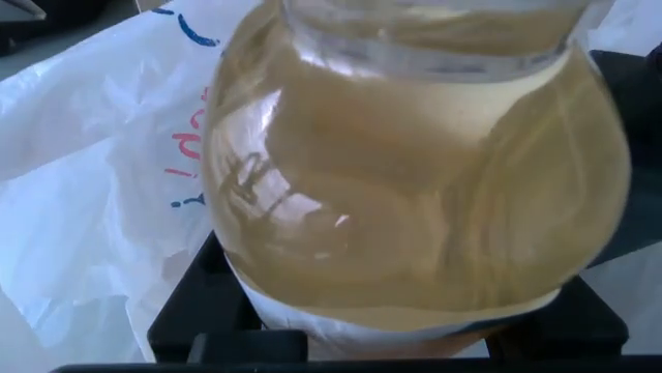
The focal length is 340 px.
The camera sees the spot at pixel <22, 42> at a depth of 110 cm.
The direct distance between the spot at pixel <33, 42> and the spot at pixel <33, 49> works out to 2 cm.
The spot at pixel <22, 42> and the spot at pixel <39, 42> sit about 5 cm from each other.
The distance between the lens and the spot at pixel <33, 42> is 113 cm.
